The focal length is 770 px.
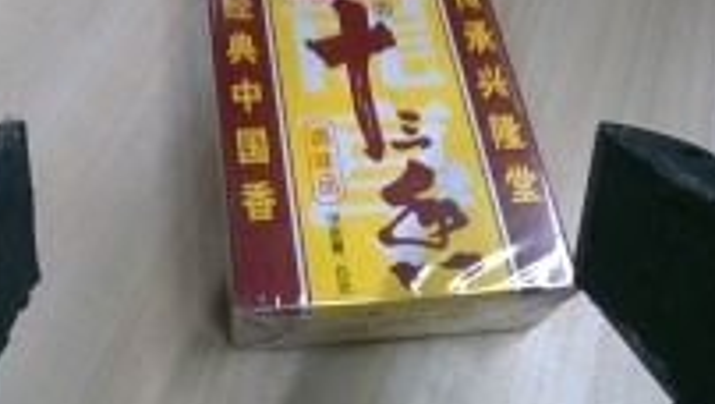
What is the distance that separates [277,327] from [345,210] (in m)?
0.023

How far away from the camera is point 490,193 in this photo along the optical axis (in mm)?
141

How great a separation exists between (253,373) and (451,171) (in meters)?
0.052

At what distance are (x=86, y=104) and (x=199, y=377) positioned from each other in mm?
64

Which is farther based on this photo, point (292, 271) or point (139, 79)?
point (139, 79)

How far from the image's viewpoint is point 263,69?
144 millimetres

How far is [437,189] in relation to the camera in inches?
5.48

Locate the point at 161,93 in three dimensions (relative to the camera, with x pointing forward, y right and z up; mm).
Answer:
(166, -44, 24)

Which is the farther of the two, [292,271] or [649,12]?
[649,12]

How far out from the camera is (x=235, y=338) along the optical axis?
0.453ft

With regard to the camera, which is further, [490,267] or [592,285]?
[490,267]

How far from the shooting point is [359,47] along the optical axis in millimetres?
150

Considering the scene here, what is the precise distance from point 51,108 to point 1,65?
0.017m

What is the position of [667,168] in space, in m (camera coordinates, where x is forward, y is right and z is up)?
(0.089, 0.033, 0.004)

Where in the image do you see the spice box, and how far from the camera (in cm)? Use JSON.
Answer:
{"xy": [376, 76], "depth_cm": 14.7}

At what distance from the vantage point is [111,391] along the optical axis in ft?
0.457

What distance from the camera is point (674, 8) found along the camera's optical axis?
20.1 cm

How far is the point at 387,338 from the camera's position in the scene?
151 mm
